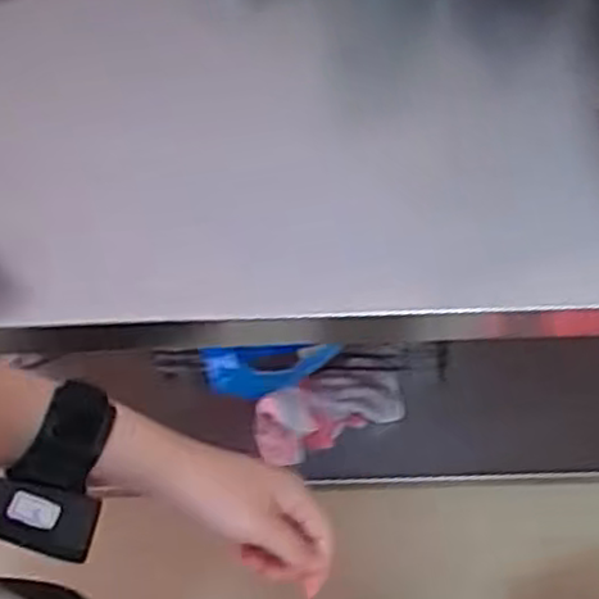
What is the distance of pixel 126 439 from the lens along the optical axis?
1.663 ft

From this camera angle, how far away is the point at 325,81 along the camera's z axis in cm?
96.2

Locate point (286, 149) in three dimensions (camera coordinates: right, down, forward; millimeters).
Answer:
(-12, -172, 1030)

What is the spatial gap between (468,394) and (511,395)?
58 millimetres

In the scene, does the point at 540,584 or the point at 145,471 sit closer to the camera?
the point at 145,471

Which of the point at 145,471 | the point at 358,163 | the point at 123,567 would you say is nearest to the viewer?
the point at 145,471

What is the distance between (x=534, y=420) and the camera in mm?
1190

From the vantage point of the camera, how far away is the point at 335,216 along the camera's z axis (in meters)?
1.055

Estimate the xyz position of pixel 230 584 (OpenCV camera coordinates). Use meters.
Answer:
(-0.094, 0.396, 1.213)

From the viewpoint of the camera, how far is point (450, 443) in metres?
1.205

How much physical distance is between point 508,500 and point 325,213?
51.1 centimetres

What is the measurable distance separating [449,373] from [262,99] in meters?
0.456

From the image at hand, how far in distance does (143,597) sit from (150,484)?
2.504 ft

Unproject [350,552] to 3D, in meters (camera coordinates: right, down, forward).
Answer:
(0.075, 0.362, 1.234)

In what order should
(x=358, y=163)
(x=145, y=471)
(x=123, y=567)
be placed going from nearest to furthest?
(x=145, y=471) < (x=358, y=163) < (x=123, y=567)

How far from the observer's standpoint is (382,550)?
1.234 meters

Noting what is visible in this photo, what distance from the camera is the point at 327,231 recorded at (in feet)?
3.477

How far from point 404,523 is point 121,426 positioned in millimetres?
813

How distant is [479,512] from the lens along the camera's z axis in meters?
1.235

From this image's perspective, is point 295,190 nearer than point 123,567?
Yes

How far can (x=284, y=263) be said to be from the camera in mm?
1073

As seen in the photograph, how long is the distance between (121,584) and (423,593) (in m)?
0.418
